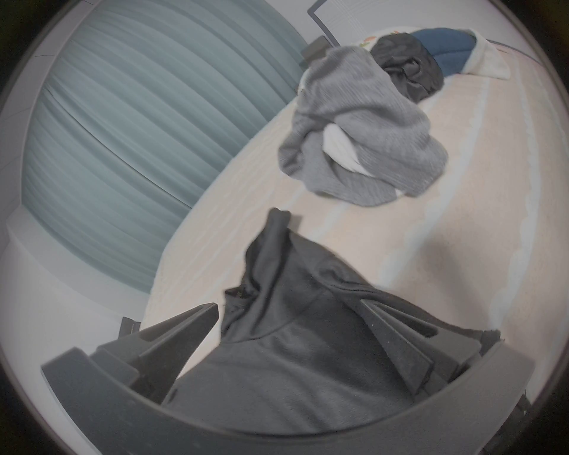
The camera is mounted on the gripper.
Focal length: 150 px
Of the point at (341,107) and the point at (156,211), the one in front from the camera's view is the point at (341,107).
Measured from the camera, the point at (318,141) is 16.5 cm away.
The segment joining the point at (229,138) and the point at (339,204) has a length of 122.6 cm.
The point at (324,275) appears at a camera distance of 11.1 cm.
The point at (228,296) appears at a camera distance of 14.5 cm.
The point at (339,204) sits 15.4 cm from the camera.
